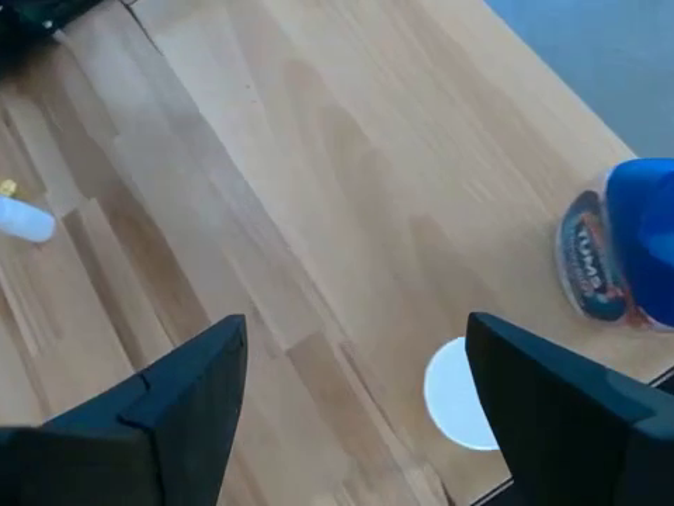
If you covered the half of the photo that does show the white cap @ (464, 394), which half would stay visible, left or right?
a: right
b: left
b
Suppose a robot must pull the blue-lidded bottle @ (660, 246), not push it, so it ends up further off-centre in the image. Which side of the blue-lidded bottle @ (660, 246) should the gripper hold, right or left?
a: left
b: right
b
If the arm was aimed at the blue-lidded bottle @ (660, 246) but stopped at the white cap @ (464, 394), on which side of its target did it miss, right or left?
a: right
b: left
b
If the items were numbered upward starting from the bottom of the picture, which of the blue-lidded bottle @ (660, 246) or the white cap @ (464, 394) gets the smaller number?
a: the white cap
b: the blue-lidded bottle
a
